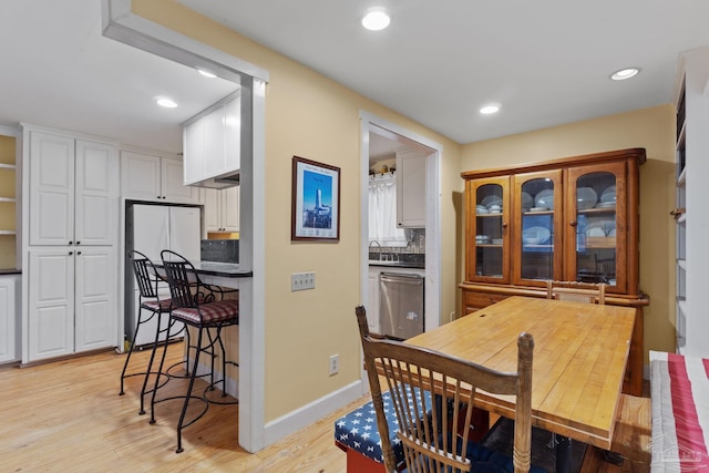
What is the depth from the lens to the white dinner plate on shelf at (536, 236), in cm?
326.0
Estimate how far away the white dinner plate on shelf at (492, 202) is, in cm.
353.7
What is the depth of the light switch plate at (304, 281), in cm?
223.2
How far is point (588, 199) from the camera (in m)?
2.99
